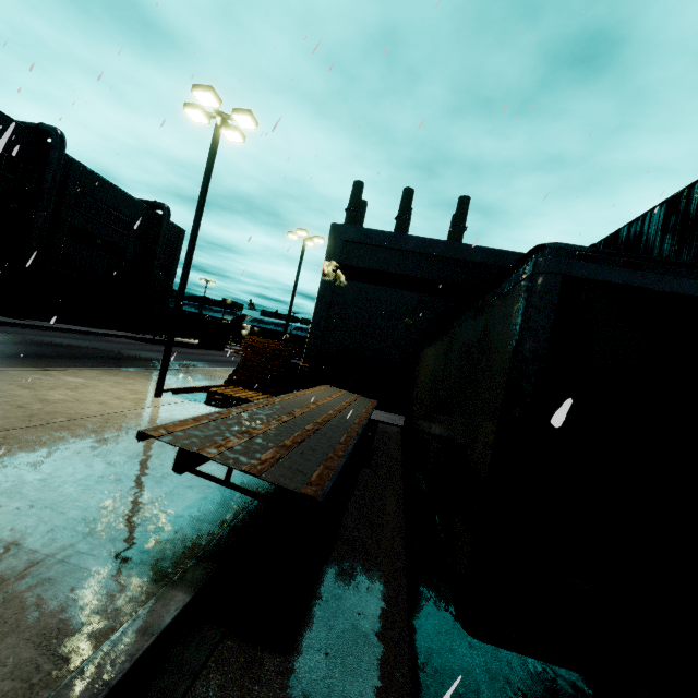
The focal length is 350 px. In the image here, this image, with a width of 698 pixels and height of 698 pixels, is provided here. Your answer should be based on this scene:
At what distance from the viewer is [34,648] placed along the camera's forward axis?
2.70 m

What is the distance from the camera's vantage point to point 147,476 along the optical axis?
5.96m

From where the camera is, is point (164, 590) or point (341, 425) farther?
point (341, 425)

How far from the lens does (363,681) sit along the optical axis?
3.31m

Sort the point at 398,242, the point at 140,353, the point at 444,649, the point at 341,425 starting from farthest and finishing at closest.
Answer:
1. the point at 140,353
2. the point at 398,242
3. the point at 341,425
4. the point at 444,649

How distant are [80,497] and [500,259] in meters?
21.9

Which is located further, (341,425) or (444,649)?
(341,425)

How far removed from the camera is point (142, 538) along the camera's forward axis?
429 cm

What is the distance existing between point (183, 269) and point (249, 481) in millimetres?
8120

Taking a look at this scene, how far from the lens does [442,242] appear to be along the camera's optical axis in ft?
70.4

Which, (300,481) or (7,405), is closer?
(300,481)

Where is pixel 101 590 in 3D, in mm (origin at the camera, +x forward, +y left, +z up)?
(3375, 2389, -2336)

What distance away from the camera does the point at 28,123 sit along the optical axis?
2877 centimetres

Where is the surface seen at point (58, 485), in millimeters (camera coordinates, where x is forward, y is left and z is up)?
(5051, 4206, -1981)

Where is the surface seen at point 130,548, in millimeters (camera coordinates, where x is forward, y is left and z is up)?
(4062, 2545, -2317)

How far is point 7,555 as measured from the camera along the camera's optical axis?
140 inches

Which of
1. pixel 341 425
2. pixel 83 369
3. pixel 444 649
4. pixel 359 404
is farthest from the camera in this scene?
pixel 83 369

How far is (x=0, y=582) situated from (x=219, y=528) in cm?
219

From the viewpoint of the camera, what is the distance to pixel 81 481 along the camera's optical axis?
17.4ft

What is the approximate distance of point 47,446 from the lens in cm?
626

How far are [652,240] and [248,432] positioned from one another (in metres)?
10.1

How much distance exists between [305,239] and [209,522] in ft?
67.0

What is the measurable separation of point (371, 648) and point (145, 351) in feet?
94.3
